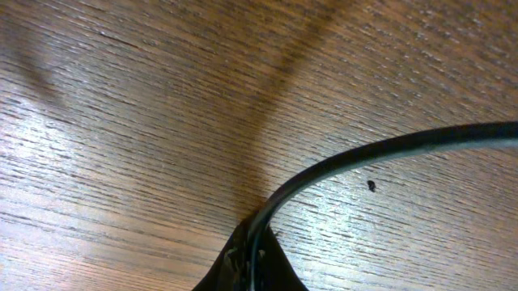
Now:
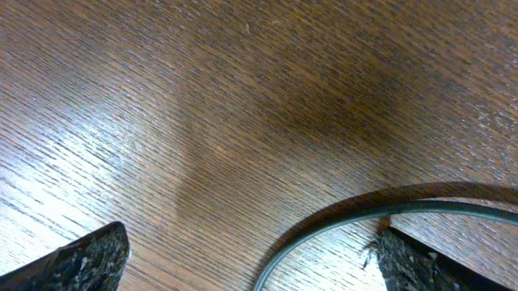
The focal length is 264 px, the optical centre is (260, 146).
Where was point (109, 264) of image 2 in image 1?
on the gripper
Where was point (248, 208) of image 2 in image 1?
[106, 101]
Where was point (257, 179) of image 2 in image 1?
[99, 51]
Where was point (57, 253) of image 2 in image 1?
on the gripper
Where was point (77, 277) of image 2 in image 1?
on the gripper
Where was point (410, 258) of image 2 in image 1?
on the gripper
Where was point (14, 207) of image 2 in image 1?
out of view
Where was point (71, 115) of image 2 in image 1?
out of view
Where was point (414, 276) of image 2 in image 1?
on the gripper
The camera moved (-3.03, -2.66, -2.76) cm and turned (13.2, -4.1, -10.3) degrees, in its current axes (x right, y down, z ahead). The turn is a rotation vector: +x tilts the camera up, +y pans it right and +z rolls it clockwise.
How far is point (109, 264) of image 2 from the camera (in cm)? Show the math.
Same point in image 1: it moves with the camera, so can't triangulate
Estimated depth: about 8.3 cm
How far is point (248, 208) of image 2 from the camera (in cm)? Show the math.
Same point in image 1: (106, 101)
Lens distortion: small
Corrected for the turn = (106, 101) rotated by (-13.2, 4.1, 10.3) degrees = (138, 139)
Shift in x = 138 - 248 = -110 px
Pixels from centre = 138 - 260 = -122 px
Depth = (focal length * move right - pixels from centre * move ahead) / shift = (264 * (-3.03) - (-122) * (-2.76)) / (-110) = (-799.92 - 336.72) / (-110) = -1136.64 / (-110) = 10.3 cm
